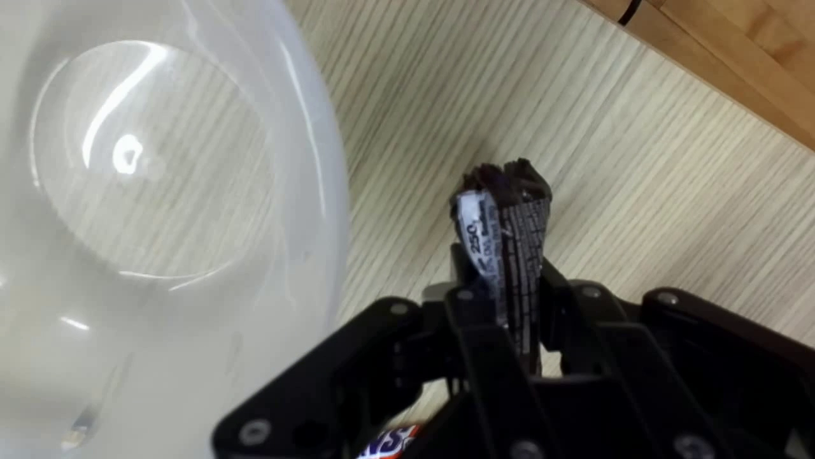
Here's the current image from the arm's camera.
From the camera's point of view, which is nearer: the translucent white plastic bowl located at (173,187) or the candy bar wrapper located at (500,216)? That's the candy bar wrapper.
